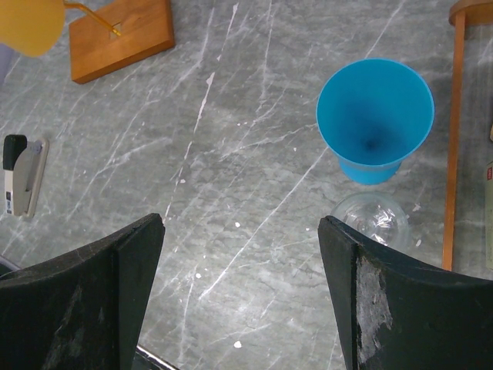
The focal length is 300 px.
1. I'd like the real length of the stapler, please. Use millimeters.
about 140 mm
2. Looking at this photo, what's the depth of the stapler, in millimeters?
about 544 mm
